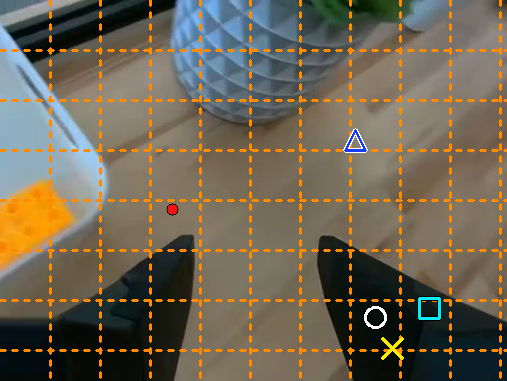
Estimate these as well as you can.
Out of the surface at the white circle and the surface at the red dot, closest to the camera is the surface at the white circle.
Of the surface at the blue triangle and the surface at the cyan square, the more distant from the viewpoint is the surface at the blue triangle.
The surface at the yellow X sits 7 cm from the camera.
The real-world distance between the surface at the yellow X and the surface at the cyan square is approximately 1 cm.
